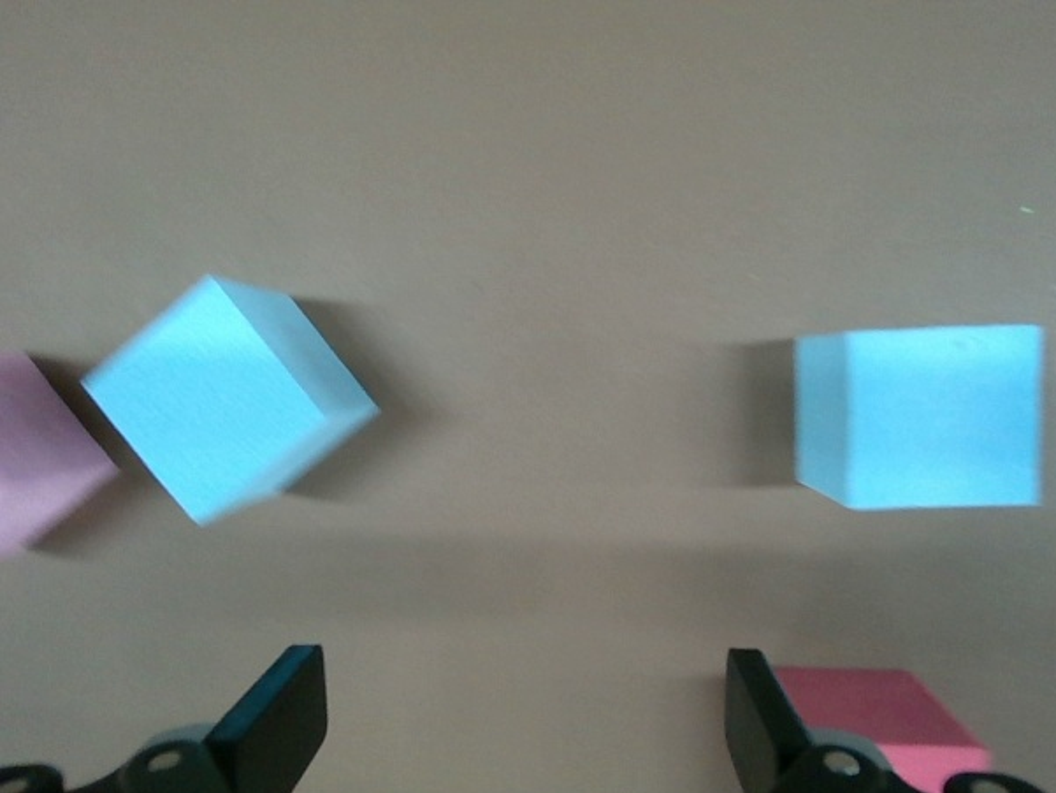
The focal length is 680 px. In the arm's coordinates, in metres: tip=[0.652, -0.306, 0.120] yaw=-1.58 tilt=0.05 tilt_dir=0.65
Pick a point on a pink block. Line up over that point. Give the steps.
Pink block: at (53, 465)
Where the gripper would land: (552, 560)
Gap right in the picture ≈ -0.193 m
Gap up in the picture ≈ 0.046 m
Picture right, in the arm's axes = (cos(yaw), sin(yaw)) = (cos(-1.58), sin(-1.58)) = (-0.009, -1.000)
Picture up, in the arm's axes = (-sin(yaw), cos(yaw)) = (1.000, -0.009)
Move = gap right × picture right + gap up × picture up = -0.193 × (-0.009, -1.000) + 0.046 × (1.000, -0.009) = (0.048, 0.193) m
Target = tip + move = (0.652, -0.306) + (0.048, 0.193) = (0.700, -0.113) m
Distance to move = √(0.048² + 0.193²) = 0.199 m
Lined up to begin with (within 0.02 m)? 0.199 ≥ 0.02, so no
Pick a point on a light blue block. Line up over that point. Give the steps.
Light blue block: at (916, 417)
Where the gripper would land: (552, 560)
Gap right in the picture ≈ 0.123 m
Gap up in the picture ≈ 0.061 m
Picture right, in the arm's axes = (cos(yaw), sin(yaw)) = (cos(-1.58), sin(-1.58)) = (-0.009, -1.000)
Picture up, in the arm's axes = (-sin(yaw), cos(yaw)) = (1.000, -0.009)
Move = gap right × picture right + gap up × picture up = 0.123 × (-0.009, -1.000) + 0.061 × (1.000, -0.009) = (0.060, -0.124) m
Target = tip + move = (0.652, -0.306) + (0.060, -0.124) = (0.712, -0.430) m
Distance to move = √(0.060² + (-0.124)²) = 0.138 m
Lined up to begin with (within 0.02 m)? 0.138 ≥ 0.02, so no
